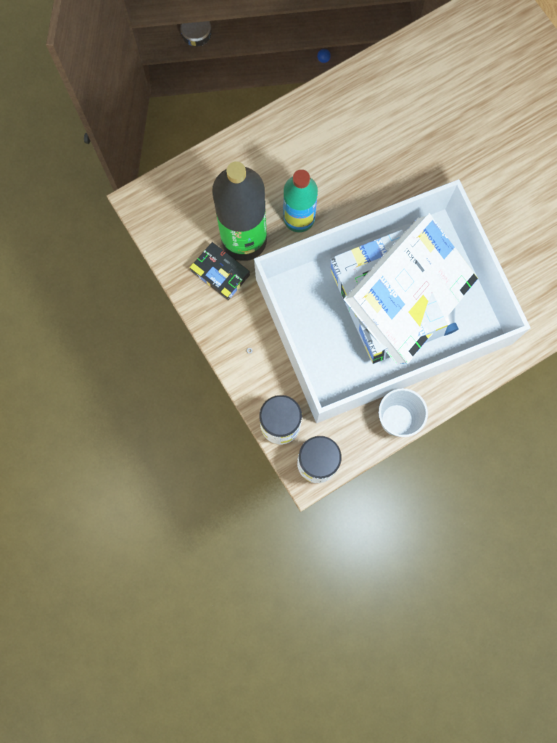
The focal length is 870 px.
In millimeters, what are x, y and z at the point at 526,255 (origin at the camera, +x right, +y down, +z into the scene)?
(477, -224, 1671)

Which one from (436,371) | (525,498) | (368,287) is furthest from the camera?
(525,498)

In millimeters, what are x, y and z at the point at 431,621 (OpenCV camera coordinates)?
(408, 665, 2312)

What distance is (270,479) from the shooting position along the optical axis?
2389 mm

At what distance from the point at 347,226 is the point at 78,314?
1164 millimetres

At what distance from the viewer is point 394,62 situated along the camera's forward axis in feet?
5.755

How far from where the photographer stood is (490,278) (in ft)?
5.222

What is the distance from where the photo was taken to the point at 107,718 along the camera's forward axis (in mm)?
2264

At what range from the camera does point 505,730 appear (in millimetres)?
2256

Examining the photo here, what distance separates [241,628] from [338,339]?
102.6 centimetres

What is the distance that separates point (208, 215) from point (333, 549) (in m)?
1.066

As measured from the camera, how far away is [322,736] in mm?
2254

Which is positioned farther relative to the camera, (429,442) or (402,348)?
(429,442)

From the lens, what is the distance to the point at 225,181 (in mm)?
1406

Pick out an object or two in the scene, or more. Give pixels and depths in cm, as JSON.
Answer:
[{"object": "bottle", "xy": [241, 211], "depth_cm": 143.7}, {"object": "can", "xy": [319, 459], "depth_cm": 148.2}]

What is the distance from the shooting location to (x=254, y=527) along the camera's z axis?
2.363m

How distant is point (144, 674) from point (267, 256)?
1290 millimetres

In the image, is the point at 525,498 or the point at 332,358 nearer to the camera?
the point at 332,358
